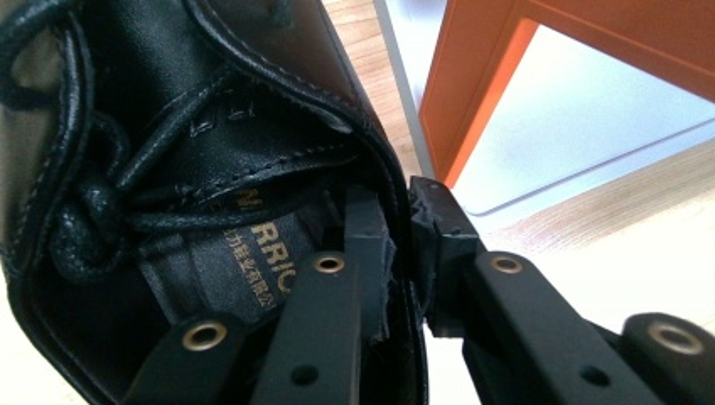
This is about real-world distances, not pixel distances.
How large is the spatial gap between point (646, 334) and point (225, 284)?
4.05 inches

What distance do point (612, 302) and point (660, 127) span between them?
0.108 metres

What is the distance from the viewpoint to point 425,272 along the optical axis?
0.287 ft

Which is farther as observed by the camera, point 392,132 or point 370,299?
point 392,132

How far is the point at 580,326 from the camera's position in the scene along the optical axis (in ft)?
0.191

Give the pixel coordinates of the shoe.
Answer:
[209,169]

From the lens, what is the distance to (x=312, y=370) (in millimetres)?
51

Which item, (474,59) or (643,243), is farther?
(643,243)

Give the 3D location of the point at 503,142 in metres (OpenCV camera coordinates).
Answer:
(0.074, -0.030, 0.185)

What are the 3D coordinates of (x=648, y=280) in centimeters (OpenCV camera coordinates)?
(18.5, 5.0, 23.1)

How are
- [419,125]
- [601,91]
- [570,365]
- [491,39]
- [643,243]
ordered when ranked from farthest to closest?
[643,243] > [601,91] > [419,125] > [491,39] > [570,365]

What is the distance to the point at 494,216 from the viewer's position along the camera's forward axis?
7.27 inches

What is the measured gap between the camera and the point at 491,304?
6.6 centimetres

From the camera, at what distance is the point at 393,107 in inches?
6.75

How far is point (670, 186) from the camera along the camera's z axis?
0.225 meters

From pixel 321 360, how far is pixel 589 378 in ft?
0.124

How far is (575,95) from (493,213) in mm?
77

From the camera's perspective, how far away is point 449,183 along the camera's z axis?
16.1 cm
